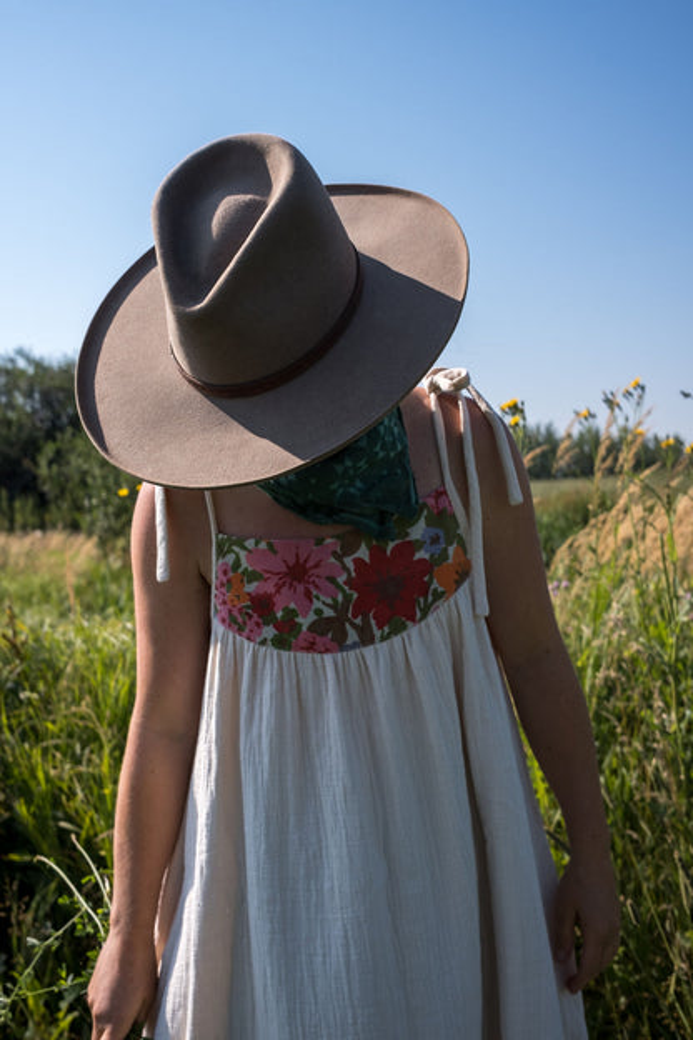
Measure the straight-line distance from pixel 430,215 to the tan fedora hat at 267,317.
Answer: 8.8 inches.
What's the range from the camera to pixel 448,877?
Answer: 41.6 inches.
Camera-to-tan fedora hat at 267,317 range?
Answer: 36.9 inches.
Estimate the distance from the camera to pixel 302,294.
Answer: 37.1 inches.
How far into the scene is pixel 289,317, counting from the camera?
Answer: 37.1 inches.
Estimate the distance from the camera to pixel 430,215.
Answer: 41.8 inches.
